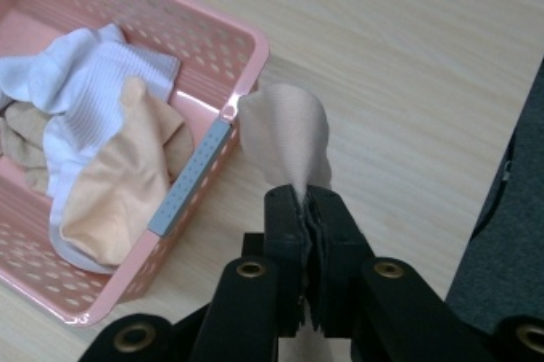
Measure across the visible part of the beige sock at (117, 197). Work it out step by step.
Physical size ≈ 12.9 cm
Edge pixels: (89, 254), (165, 103)
Size in pixels = sqrt((165 - 89)^2 + (254 - 103)^2) = 169 px
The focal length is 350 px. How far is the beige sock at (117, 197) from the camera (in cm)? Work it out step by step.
Depth = focal length * physical size / size in pixels = 350 * 12.9 / 169 = 26.7 cm
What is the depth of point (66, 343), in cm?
26.7
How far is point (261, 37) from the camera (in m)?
0.227
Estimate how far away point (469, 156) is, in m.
0.288
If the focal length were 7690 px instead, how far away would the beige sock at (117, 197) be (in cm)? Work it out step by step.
Depth = focal length * physical size / size in pixels = 7690 * 12.9 / 169 = 587.0 cm
